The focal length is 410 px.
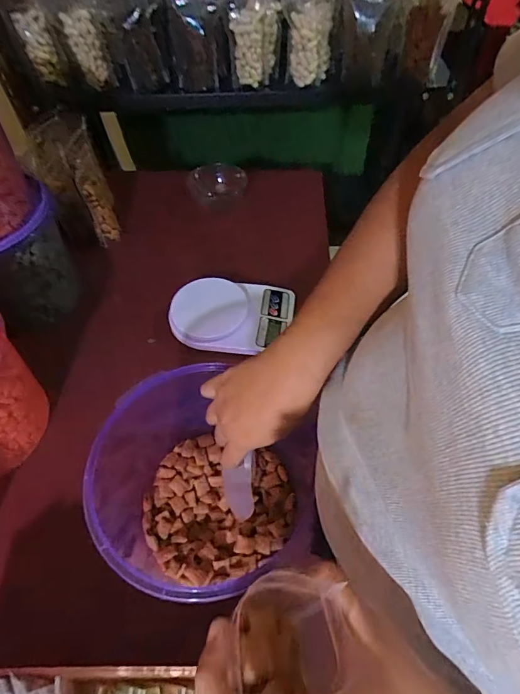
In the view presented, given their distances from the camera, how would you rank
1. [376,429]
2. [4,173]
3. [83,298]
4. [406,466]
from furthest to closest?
[83,298], [4,173], [376,429], [406,466]

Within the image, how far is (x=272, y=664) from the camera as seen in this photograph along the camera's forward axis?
8.08 inches

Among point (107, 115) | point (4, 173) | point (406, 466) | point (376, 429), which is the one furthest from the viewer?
point (107, 115)

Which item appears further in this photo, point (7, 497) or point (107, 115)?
point (107, 115)

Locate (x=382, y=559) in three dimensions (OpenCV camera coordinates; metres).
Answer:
(0.068, 0.118, 0.228)

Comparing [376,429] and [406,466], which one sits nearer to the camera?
[406,466]

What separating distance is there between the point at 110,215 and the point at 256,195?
0.317 meters

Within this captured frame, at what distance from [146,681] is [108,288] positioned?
57.3 cm

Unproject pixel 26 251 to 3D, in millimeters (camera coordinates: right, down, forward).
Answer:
(-340, -138, 597)

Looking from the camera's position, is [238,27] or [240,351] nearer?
[240,351]

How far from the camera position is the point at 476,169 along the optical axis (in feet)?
0.561

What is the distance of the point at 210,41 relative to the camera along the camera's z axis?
2.603 feet

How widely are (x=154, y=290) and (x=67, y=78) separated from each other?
522 millimetres

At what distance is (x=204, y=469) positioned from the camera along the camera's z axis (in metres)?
0.499

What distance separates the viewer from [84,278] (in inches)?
27.84

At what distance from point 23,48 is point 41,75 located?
0.052m

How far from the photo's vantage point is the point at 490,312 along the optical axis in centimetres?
14.7

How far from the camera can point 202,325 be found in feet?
2.116

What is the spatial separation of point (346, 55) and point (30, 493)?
972mm

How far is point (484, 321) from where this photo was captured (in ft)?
0.486

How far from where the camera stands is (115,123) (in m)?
1.007

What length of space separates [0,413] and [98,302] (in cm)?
28.4

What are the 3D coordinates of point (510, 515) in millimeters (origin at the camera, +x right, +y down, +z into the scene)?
(73, 49, 120)
